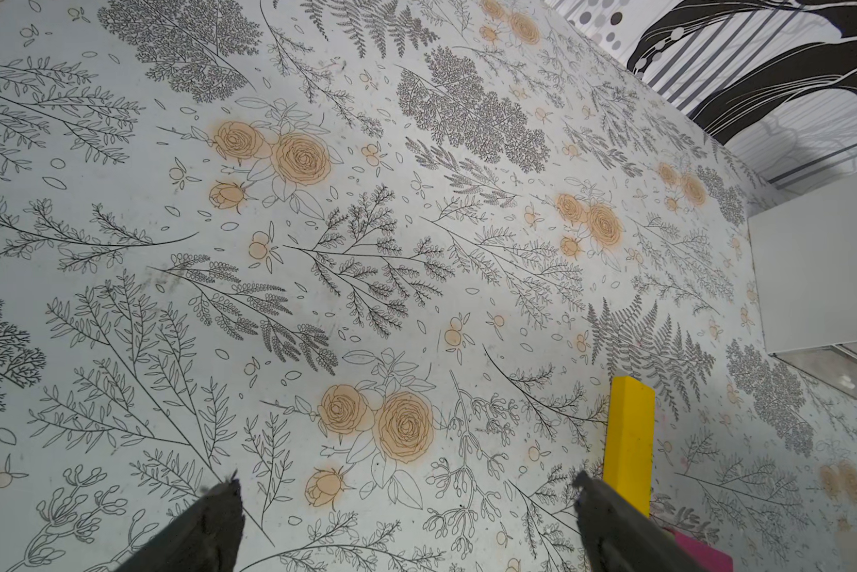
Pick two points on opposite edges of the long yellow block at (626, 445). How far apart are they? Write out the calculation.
Actual size ≈ 3.4 cm
Opposite edges: (606, 444), (652, 447)
Size in the image = √((652 - 606)² + (447 - 444)²) = 46 px
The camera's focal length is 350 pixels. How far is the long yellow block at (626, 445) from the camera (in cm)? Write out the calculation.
Depth = focal length · actual size / size in the image = 350 · 3.4 / 46 = 25.9 cm
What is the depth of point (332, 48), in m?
0.276
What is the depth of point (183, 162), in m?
0.212
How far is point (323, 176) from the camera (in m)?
0.242
